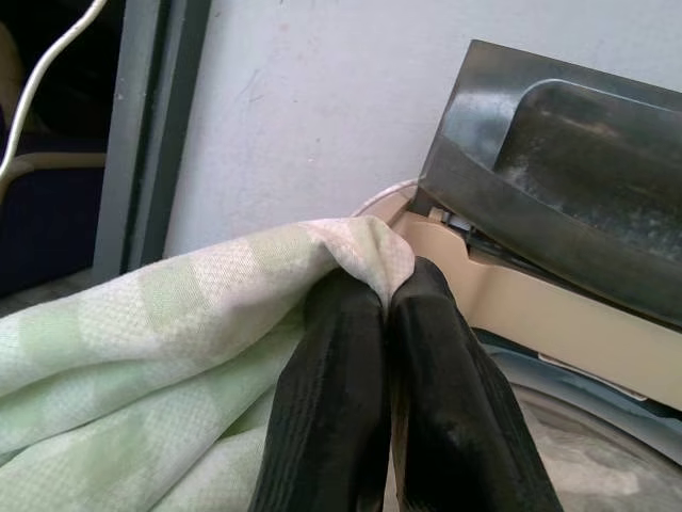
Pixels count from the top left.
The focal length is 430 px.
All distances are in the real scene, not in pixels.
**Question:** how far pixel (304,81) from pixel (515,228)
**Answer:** Approximately 35.6 centimetres.

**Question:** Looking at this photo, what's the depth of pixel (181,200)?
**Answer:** Approximately 67.3 centimetres.

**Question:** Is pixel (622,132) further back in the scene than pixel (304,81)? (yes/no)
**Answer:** No.

